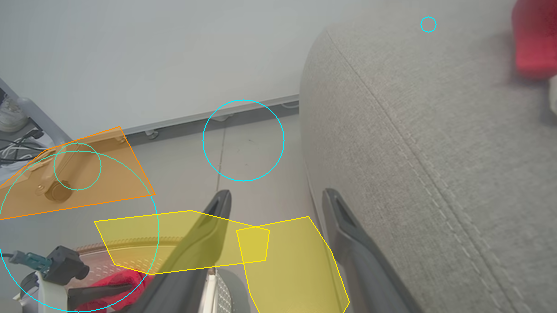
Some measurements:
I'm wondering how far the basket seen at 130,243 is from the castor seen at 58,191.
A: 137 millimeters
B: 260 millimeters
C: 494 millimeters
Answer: C
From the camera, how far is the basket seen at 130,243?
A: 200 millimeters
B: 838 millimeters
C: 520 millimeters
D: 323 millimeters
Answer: D
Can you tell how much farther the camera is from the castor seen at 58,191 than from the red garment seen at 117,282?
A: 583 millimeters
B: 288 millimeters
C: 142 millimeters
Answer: B
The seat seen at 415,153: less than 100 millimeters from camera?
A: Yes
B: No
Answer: B
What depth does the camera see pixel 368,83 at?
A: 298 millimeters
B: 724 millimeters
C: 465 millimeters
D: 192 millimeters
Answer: D
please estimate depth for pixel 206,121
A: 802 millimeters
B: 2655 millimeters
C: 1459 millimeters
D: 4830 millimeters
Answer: A
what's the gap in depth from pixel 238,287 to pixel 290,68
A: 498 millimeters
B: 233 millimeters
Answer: B
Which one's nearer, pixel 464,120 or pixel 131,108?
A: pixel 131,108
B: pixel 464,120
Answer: B
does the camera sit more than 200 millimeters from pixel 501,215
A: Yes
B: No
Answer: B
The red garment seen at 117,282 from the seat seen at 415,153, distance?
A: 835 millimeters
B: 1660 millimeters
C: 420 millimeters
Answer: C
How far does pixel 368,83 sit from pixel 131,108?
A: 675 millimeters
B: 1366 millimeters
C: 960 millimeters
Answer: A
